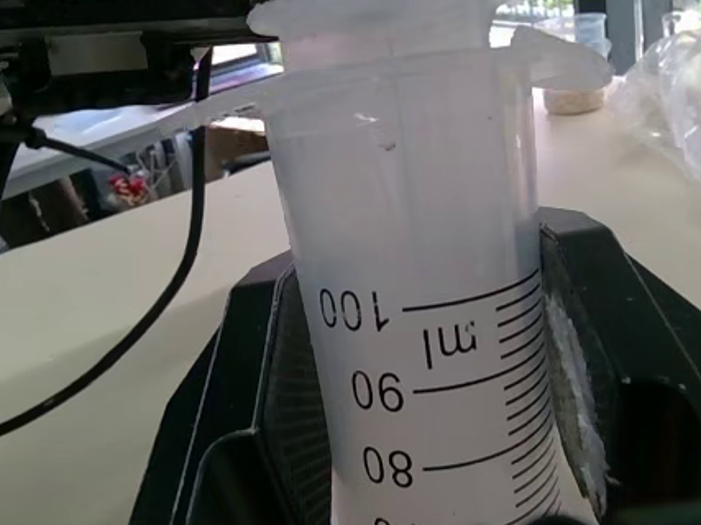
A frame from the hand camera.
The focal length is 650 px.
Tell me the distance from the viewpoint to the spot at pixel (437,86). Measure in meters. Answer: It's roughly 0.070 m from the lens.
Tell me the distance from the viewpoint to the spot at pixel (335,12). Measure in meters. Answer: It's roughly 0.071 m from the lens.
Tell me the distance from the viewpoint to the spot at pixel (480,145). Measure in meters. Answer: It's roughly 0.072 m from the lens.
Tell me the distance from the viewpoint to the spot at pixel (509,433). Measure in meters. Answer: It's roughly 0.081 m from the lens.
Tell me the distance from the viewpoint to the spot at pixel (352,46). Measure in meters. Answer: It's roughly 0.073 m from the lens.
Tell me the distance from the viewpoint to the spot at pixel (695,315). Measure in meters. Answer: It's roughly 0.066 m from the lens.
